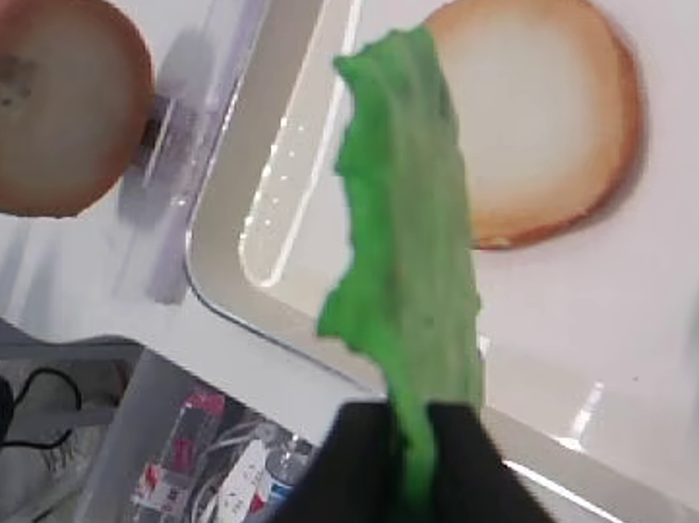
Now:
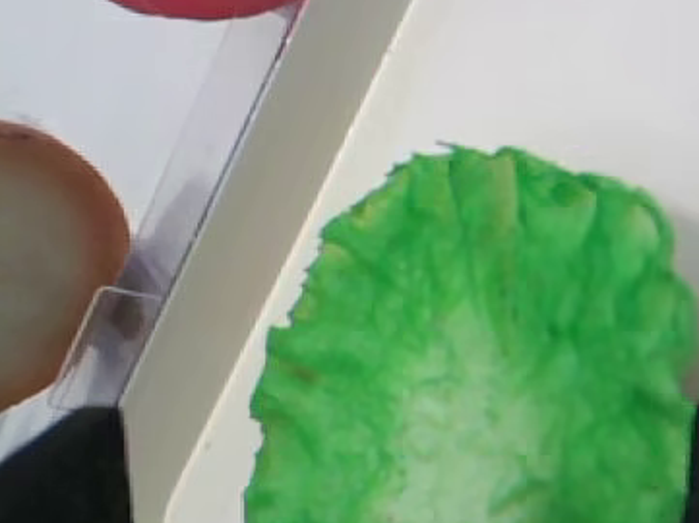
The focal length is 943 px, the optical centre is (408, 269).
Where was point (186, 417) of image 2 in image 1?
[243, 180]
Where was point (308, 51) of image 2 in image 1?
out of view
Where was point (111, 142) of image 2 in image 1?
hidden
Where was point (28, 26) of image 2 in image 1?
out of view
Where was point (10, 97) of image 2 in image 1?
out of view
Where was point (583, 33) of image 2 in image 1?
out of view
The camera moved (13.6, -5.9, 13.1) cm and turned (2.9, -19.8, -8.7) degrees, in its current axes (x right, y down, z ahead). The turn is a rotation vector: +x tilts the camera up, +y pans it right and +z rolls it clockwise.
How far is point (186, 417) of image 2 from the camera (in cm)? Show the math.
In image 1: (243, 180)
Lens distortion: small
Corrected for the turn = (243, 180) rotated by (-2.9, 19.8, 8.7) degrees = (583, 229)
Shift in x = 583 − 186 = 397 px
Pixels from centre = 583 − 408 = 175 px
Depth = (focal length × move right − pixels from centre × move ahead) / shift = (943 × 13.6 − 175 × 13.1) / 397 = (12824.8 − 2292.5) / 397 = 10532.3 / 397 = 26.5 cm
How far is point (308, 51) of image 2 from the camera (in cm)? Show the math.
In image 1: out of view, so can't triangulate
Depth by eye ≈ 24.1 cm
